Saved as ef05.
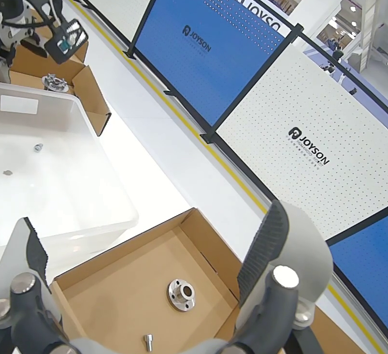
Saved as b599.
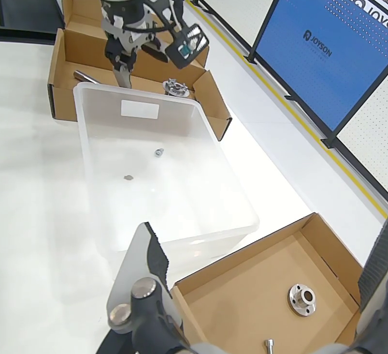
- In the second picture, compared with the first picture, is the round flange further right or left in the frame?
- right
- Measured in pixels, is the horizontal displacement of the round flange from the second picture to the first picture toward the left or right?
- left
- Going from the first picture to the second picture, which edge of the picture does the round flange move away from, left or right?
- left
